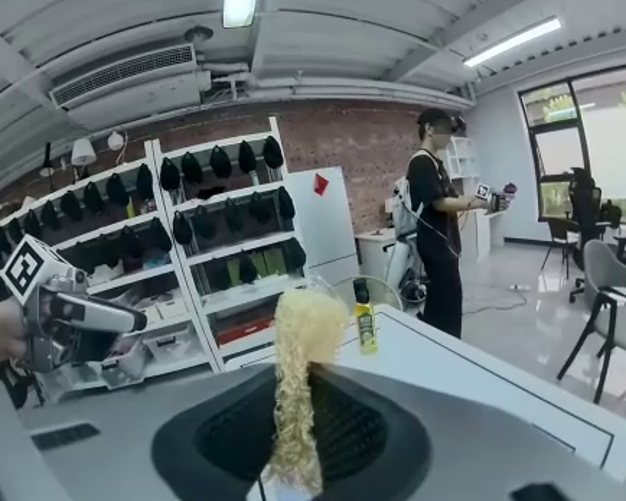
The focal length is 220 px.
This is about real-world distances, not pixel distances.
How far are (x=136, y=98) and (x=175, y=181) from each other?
3.367 ft

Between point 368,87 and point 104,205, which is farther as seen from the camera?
point 368,87

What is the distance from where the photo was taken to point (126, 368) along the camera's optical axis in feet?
4.189

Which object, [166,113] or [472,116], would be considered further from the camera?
[472,116]

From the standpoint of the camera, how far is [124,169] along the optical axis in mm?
1281

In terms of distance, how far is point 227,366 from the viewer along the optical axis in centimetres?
59.1

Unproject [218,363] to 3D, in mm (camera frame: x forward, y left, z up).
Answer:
(1683, 827, -1001)

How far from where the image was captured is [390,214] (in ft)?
9.644

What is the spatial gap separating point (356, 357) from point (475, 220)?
3.193 meters

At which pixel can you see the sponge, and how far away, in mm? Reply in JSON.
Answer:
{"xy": [305, 325], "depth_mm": 99}

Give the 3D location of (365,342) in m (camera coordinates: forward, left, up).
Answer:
(0.541, -0.141, -0.242)

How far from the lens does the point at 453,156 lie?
2.991 m

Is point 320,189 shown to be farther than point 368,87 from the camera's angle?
No

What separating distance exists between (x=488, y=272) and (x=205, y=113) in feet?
12.914

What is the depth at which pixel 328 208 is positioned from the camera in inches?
76.46

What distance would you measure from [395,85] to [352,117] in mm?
739

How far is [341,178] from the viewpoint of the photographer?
1961 millimetres

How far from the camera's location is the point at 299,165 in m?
2.440
